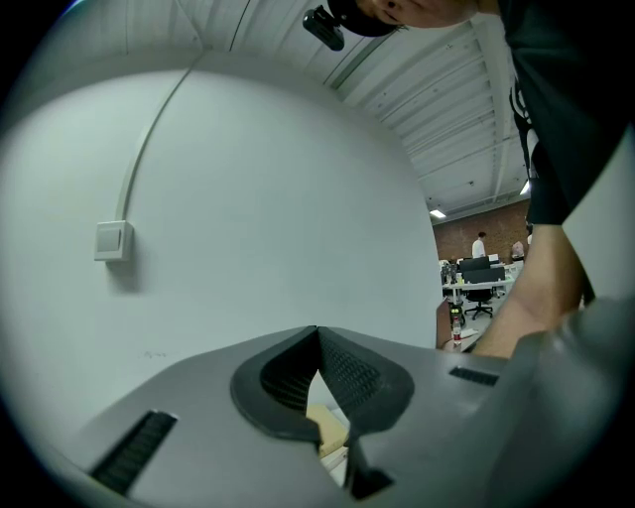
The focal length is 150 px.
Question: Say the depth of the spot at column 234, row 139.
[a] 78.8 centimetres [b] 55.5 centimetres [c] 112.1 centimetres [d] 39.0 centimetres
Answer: d

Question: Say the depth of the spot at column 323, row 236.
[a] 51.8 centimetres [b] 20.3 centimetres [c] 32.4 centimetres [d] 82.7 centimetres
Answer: a

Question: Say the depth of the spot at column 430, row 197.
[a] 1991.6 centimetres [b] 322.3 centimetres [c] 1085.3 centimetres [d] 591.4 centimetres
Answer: b

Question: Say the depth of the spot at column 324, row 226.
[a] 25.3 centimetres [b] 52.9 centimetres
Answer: b

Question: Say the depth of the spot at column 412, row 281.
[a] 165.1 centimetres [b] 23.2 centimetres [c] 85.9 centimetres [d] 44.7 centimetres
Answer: c

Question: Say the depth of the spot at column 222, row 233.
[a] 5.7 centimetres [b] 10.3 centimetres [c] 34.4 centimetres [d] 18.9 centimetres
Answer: c

